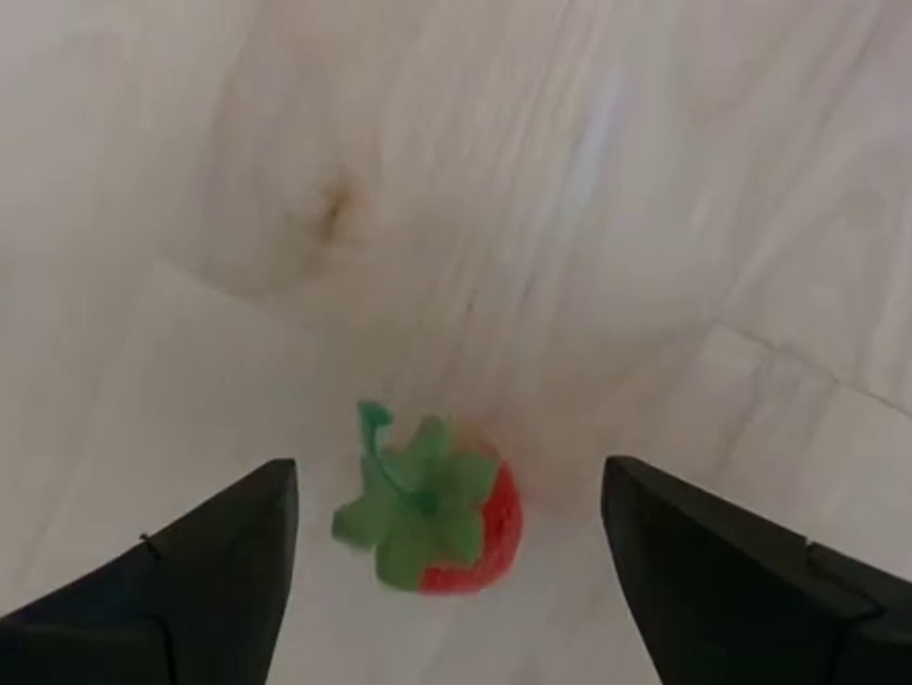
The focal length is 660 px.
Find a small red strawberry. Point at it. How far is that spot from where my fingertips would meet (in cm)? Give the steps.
Where the fingertips would meet: at (449, 484), depth ~ 10.9 cm
Small red strawberry: at (434, 514), depth ~ 11.5 cm
Forward = object depth - fingertip depth = 11.5 - 10.9 = 0.6 cm
Right of the fingertips ~ -0.2 cm
Down from the fingertips ~ 0.6 cm
Distance = sqrt(forward**2 + right**2 + down**2) = sqrt(0.6**2 + (-0.2)**2 + 0.6**2) = 0.9 cm
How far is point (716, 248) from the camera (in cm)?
11.4
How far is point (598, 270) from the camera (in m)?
0.116
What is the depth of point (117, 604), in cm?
6.0
